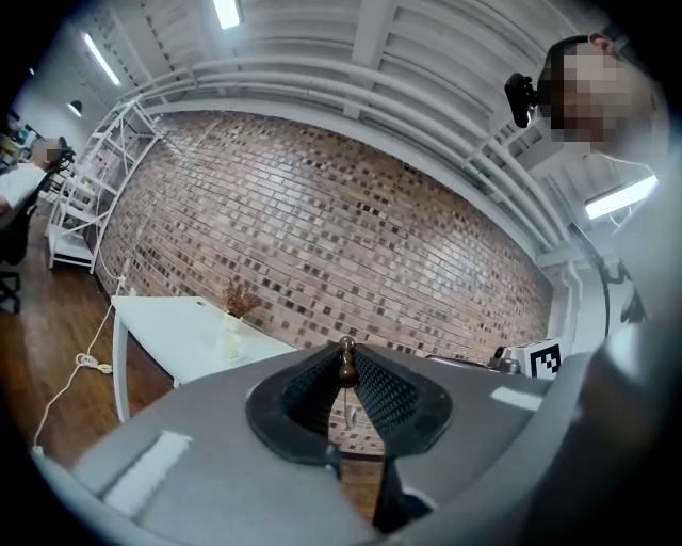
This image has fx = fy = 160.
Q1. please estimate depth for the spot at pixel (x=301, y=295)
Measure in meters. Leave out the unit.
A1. 0.933

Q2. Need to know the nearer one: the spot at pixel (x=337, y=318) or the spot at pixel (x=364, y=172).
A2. spot at pixel (x=337, y=318)

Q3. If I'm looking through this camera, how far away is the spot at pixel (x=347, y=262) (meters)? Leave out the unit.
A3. 0.994

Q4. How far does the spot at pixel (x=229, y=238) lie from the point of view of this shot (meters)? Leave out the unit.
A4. 0.919

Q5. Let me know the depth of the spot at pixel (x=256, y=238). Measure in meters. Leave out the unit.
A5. 0.942

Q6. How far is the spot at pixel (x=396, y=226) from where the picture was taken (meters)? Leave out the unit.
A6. 1.072

